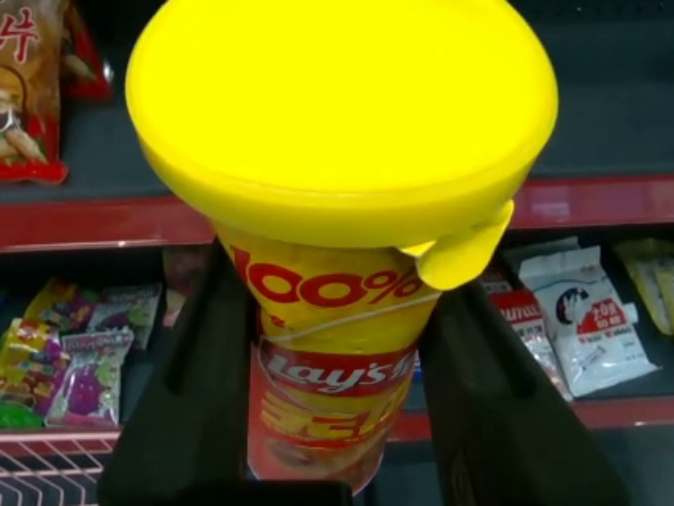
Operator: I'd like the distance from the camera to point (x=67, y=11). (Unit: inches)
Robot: Estimated at 20.2 in.
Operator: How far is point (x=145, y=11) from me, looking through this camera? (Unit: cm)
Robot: I'd say 58.2 cm.
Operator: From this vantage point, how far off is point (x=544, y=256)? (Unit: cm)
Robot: Point (x=544, y=256) sits about 85.2 cm away.
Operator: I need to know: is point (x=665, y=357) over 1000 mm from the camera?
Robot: Nope.
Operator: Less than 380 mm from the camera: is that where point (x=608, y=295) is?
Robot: Nope.
